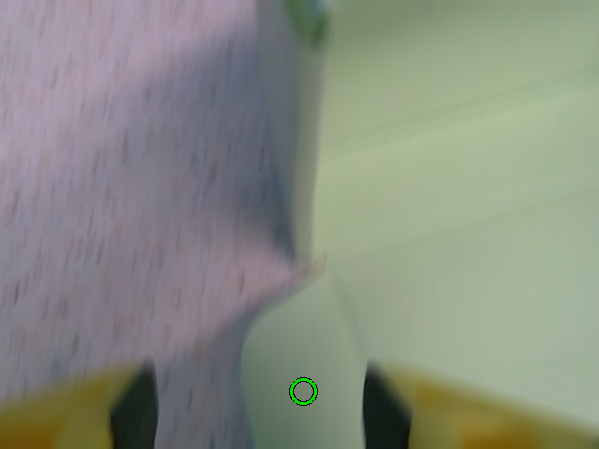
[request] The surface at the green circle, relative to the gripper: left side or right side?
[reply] right
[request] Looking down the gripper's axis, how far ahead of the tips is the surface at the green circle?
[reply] 3.8cm
